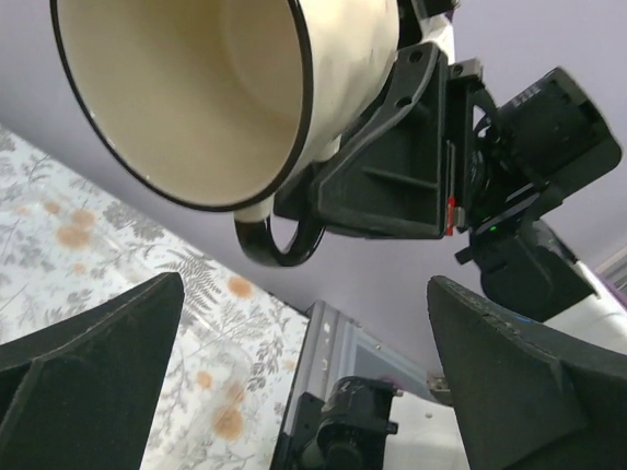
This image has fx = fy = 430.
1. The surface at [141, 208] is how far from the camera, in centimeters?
approximately 67.4 cm
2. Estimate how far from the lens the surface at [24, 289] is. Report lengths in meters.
approximately 0.457 m
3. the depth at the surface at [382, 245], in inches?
approximately 26.5 in
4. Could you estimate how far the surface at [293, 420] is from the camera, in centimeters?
approximately 53.6 cm
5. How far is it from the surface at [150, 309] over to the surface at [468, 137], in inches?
approximately 7.1 in
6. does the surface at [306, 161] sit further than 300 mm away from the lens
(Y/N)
N
